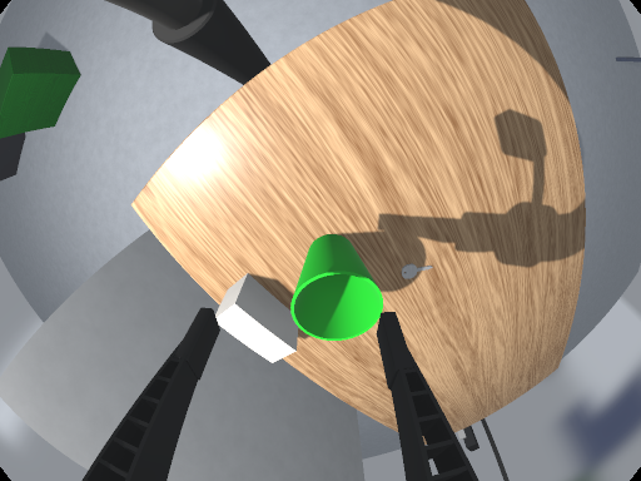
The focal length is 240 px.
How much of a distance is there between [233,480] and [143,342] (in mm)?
420

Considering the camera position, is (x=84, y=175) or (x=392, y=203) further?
(x=84, y=175)

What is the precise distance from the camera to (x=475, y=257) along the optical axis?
0.32 metres

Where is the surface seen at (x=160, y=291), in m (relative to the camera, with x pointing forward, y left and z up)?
(0.580, 0.453, -0.144)

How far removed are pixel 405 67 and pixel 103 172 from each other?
1708mm

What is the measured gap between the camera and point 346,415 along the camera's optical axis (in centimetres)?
100.1

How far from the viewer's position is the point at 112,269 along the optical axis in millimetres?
459

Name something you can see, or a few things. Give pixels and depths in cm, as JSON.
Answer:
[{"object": "block", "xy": [258, 320], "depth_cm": 28.1}, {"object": "cup", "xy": [336, 294], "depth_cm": 29.0}, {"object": "key", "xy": [412, 271], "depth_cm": 32.5}]

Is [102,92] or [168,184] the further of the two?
[102,92]

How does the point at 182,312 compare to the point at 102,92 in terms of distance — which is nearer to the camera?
the point at 182,312

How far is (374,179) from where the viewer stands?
0.27m

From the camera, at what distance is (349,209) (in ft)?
0.95

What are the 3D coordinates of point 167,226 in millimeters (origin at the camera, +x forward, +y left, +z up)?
(293, 213, 20)

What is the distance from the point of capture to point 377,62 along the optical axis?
21.5 cm

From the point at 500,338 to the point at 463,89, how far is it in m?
0.51

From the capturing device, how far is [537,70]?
0.635ft

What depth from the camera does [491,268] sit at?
333 mm

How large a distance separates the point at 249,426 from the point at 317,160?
2.377 ft
